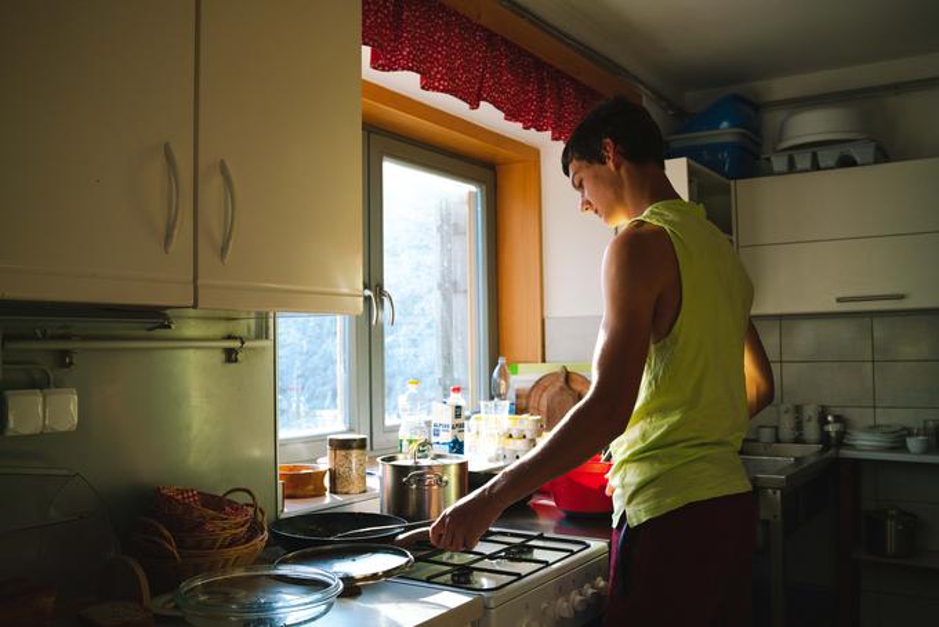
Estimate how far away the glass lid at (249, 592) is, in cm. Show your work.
Edge pixels: (177, 600), (343, 587)
Actual size ≈ 25.0 cm
Size in the image = √((343 - 177)² + (600 - 587)²) = 167 px
Focal length ≈ 850 px
Depth = focal length · actual size / size in the image = 850 · 25.0 / 167 = 127.2 cm
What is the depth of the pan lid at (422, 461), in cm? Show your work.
Edge pixels: (377, 459), (467, 460)
Actual size ≈ 21.1 cm
Size in the image = √((467 - 377)² + (460 - 459)²) = 90 px
Depth = focal length · actual size / size in the image = 850 · 21.1 / 90 = 199.3 cm
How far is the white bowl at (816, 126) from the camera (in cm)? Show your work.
Edge pixels: (779, 132), (864, 120)
Actual size ≈ 33.4 cm
Size in the image = √((864 - 779)² + (132 - 120)²) = 86 px
Depth = focal length · actual size / size in the image = 850 · 33.4 / 86 = 330.1 cm
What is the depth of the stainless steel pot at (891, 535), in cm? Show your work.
Edge pixels: (864, 531), (918, 531)
Actual size ≈ 20.1 cm
Size in the image = 918 - 864 = 54 px
Depth = focal length · actual size / size in the image = 850 · 20.1 / 54 = 316.4 cm
